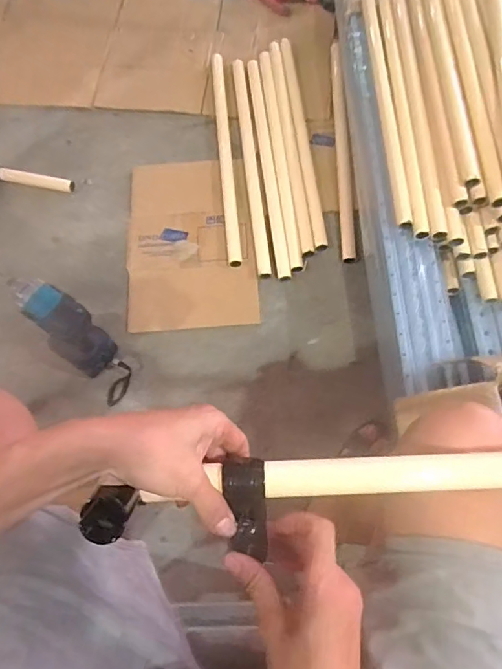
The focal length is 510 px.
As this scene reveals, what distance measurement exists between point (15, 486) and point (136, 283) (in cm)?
76.8

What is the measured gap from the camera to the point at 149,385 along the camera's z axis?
0.968m

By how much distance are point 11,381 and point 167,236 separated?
42.5cm

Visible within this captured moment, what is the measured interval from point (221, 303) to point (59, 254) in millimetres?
364

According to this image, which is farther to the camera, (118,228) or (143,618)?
(118,228)

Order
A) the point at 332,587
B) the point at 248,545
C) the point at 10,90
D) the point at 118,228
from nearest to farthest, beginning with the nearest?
the point at 332,587 → the point at 248,545 → the point at 118,228 → the point at 10,90

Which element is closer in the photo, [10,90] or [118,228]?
[118,228]

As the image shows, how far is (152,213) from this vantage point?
3.569 ft

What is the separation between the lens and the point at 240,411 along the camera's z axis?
0.931 meters

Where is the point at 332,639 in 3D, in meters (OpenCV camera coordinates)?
(0.053, 0.198, 0.330)

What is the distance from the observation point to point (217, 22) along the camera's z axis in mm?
1294

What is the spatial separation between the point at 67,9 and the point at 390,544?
151.6 cm

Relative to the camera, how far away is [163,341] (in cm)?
99.3

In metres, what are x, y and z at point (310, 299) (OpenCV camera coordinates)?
(0.118, -0.068, 1.002)

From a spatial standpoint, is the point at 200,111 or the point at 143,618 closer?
the point at 143,618

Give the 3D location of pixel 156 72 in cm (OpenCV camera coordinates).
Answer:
(-23.4, -64.5, 125.2)

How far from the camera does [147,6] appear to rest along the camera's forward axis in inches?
52.97

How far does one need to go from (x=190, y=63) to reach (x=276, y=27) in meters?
0.235

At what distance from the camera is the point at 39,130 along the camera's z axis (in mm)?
1192

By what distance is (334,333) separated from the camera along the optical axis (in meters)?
0.983

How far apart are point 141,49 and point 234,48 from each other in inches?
9.51

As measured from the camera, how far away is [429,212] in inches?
34.13

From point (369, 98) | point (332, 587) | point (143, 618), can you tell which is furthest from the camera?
point (369, 98)
